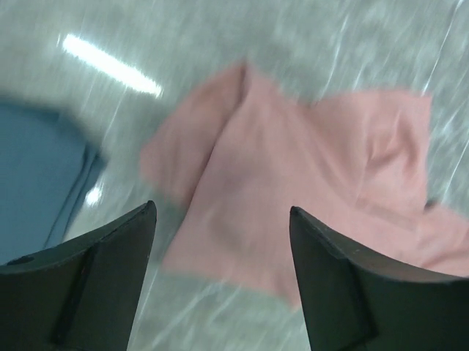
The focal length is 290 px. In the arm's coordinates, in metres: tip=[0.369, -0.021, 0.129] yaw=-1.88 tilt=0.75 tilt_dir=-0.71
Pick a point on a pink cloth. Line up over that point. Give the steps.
Pink cloth: at (245, 153)
Where the gripper would land: (182, 172)
Error right in the picture: about 0.059 m
Error up in the picture: about 0.016 m
Picture right, in the arm's axes = (cos(yaw), sin(yaw)) = (cos(-1.88), sin(-1.88)) = (-0.304, -0.953)
Picture up, in the arm's axes = (-sin(yaw), cos(yaw)) = (0.953, -0.304)
Move = error right * picture right + error up * picture up = 0.059 * (-0.304, -0.953) + 0.016 * (0.953, -0.304) = (-0.003, -0.061) m
Target = tip + move = (0.369, -0.021) + (-0.003, -0.061) = (0.366, -0.082) m
Length of the move = sqrt((-0.003)^2 + (-0.061)^2) = 0.061 m
Lined up before the move (within 0.02 m)? 0.061 >= 0.02, so no
